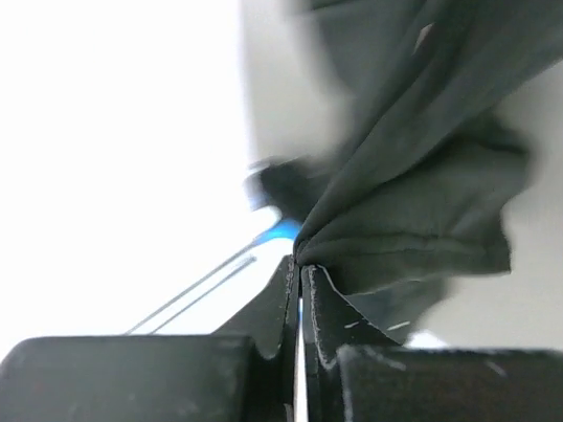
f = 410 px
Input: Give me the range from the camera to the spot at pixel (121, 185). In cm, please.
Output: Approximately 47.6 cm
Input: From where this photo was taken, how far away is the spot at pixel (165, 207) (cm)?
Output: Approximately 53.3 cm
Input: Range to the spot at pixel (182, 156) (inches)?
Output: Approximately 20.2 in
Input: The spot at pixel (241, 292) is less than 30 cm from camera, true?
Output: No
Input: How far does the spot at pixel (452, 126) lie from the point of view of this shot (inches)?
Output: Approximately 10.2 in
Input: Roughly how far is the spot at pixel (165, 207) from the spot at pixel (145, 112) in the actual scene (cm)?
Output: Approximately 13.1 cm
